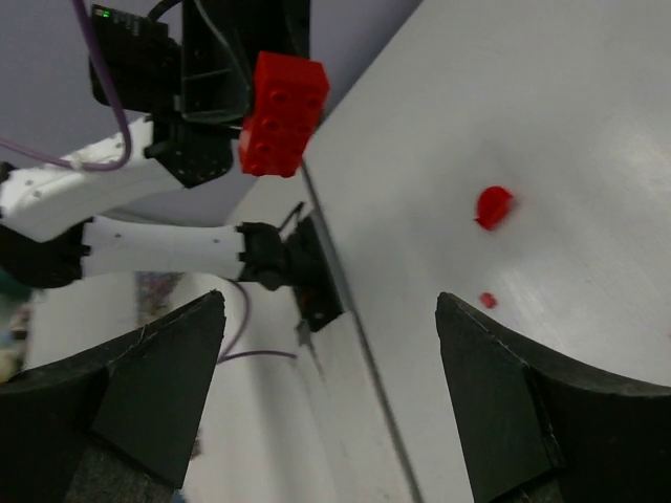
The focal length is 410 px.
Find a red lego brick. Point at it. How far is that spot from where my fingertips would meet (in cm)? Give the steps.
Where the fingertips would meet: at (329, 300), depth ≈ 14.9 cm
Red lego brick: at (291, 86), depth ≈ 19.1 cm
Ahead = object depth − fingertip depth = 19.1 − 14.9 = 4.2 cm
Right of the fingertips ≈ -1.9 cm
Down from the fingertips ≈ -9.4 cm
Straight-line distance = √(ahead² + right² + down²) = √(4.2² + (-1.9)² + (-9.4)²) = 10.5 cm
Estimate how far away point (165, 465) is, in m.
0.101
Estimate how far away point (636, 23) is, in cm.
40.5
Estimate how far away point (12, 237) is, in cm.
41.9
